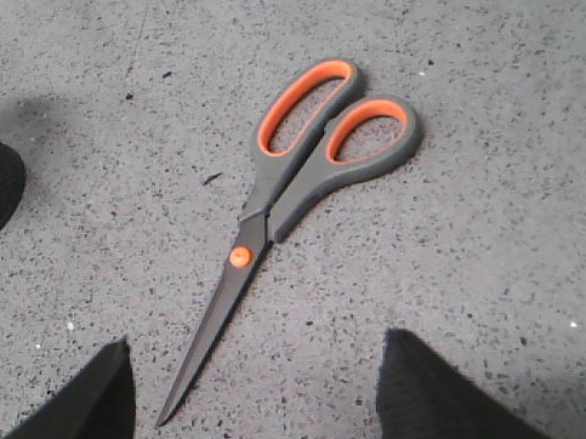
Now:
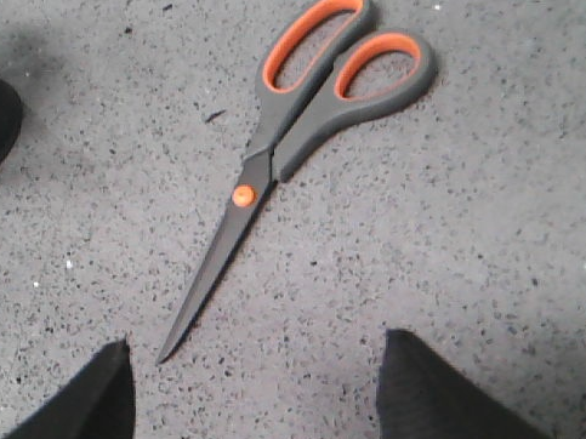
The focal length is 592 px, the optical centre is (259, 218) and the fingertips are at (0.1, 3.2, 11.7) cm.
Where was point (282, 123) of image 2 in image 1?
[276, 185]
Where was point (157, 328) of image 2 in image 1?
[156, 389]
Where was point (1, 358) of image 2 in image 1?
[3, 422]
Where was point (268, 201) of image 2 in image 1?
[264, 262]
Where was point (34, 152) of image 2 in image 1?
[38, 214]
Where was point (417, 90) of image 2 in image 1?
[405, 153]
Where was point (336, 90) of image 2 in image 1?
[327, 153]
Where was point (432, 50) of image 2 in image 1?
[418, 115]
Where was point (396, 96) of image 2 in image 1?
[384, 159]
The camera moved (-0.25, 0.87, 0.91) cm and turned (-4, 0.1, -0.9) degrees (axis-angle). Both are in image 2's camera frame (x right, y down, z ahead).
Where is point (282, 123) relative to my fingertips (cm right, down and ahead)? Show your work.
Same point in image 1: (276, 185)
Lens distortion: small
With the camera's turn undone = (276, 185) rotated by (4, -0.1, 0.9) degrees = (276, 144)
Shift in y = 144 - 123 = 21 px
Pixels from centre = 144 - 218 = -74 px
Depth = (focal length × move down - pixels from centre × move ahead) / shift = (592 × 0.87 - (-74) × 0.91) / 21 = (515.04 - (-67.34)) / 21 = 582.38 / 21 = 27.7 cm
Right of the camera = (x - centre x) × depth / focal length = (282 - 259) × 27.7 / 592 = 1.1 cm
Down from the camera = (y - centre y) × depth / focal length = (123 - 218) × 27.7 / 592 = -4.4 cm
Offset = (right, down, depth) - fingertips = (1.1, -4.4, 27.7) - (0.1, 3.2, 11.7) = (1.0, -7.6, 16.0) cm
Between the fingers? no
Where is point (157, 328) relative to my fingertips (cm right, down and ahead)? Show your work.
Same point in image 1: (156, 389)
Lens distortion: small
With the camera's turn undone = (156, 389) rotated by (4, -0.1, 0.9) degrees = (154, 343)
Shift in y = 343 - 328 = 15 px
Pixels from centre = 343 - 218 = 125 px
Depth = (focal length × move down - pixels from centre × move ahead) / shift = (592 × 0.87 - 125 × 0.91) / 15 = (515.04 - 113.75) / 15 = 401.29 / 15 = 26.8 cm
Right of the camera = (x - centre x) × depth / focal length = (157 - 259) × 26.8 / 592 = -4.6 cm
Down from the camera = (y - centre y) × depth / focal length = (328 - 218) × 26.8 / 592 = 5.0 cm
Offset = (right, down, depth) - fingertips = (-4.6, 5.0, 26.8) - (0.1, 3.2, 11.7) = (-4.7, 1.8, 15.1) cm
Between the fingers? no
